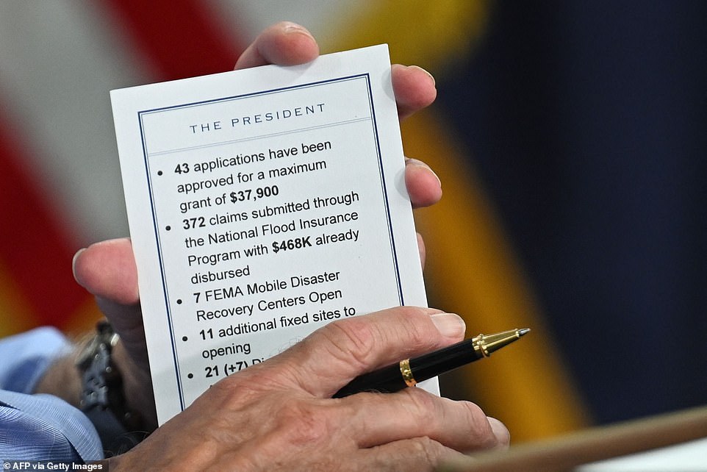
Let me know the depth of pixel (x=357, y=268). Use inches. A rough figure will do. about 15 inches
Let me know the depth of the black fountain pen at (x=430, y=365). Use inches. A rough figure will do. about 14 inches
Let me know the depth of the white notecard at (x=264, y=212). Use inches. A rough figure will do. about 15 inches
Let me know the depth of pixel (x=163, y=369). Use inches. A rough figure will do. about 15 inches
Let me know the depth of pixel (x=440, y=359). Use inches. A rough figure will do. about 14 inches
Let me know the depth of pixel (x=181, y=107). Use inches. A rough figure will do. about 16 inches
